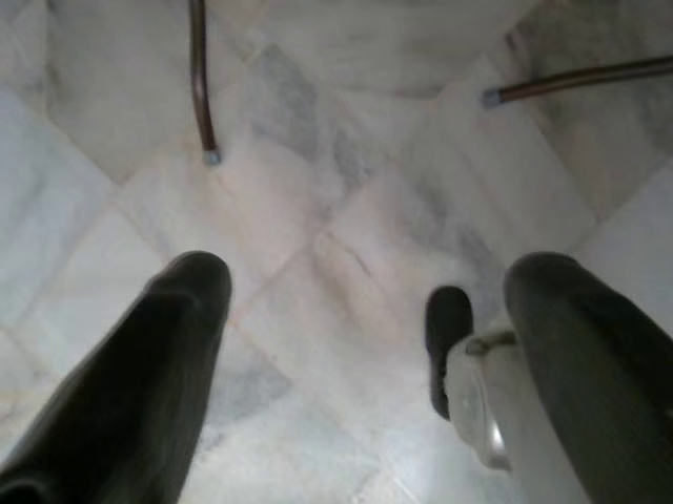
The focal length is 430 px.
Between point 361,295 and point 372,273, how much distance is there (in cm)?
3.7

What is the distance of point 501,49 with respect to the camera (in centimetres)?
63.9

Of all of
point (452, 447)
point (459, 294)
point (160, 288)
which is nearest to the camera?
point (160, 288)

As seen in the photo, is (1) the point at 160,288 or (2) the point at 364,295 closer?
(1) the point at 160,288

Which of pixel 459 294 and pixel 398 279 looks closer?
pixel 459 294

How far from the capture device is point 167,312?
7.4cm

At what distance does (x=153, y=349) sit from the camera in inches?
2.62

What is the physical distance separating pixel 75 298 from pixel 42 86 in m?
0.336

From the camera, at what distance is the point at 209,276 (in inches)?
3.57

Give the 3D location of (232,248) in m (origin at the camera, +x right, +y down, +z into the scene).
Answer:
(-0.165, -0.003, 0.641)

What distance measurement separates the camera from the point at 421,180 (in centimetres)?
63.6

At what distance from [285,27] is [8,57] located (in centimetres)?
43.9

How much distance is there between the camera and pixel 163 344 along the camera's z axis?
0.068m

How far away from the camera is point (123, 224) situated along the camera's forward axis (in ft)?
2.113

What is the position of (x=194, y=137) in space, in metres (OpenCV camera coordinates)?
(-0.227, -0.174, 0.646)

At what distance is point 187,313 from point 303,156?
1.931ft

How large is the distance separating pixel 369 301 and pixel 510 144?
12.43 inches

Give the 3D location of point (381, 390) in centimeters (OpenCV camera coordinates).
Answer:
(5.7, 20.7, 62.7)

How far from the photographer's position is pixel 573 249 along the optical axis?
24.64 inches

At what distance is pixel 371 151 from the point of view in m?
0.640

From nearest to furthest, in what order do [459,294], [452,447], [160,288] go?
[160,288] → [459,294] → [452,447]

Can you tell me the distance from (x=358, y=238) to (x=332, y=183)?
9.2cm

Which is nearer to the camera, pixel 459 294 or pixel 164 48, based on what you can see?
pixel 459 294
